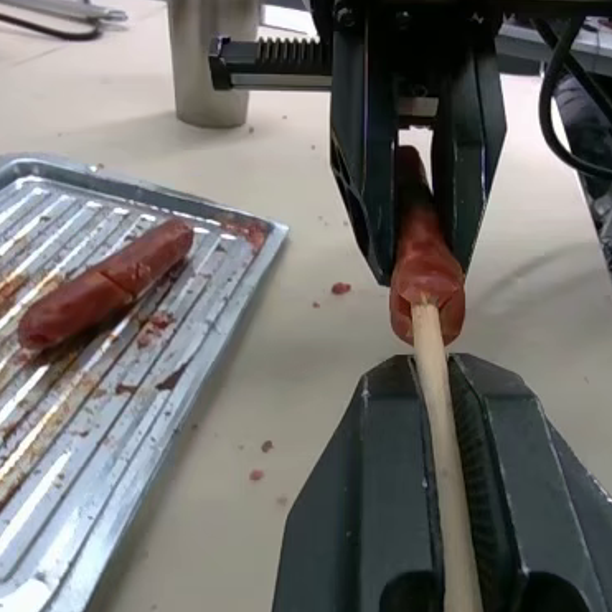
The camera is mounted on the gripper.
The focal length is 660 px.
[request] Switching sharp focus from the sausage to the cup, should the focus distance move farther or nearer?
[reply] Farther
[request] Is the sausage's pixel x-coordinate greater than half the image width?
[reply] No
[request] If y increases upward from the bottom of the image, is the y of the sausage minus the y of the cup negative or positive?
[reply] Negative
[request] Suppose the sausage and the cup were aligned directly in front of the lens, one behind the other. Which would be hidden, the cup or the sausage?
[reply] The cup
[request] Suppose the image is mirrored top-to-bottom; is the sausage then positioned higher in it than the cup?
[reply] Yes
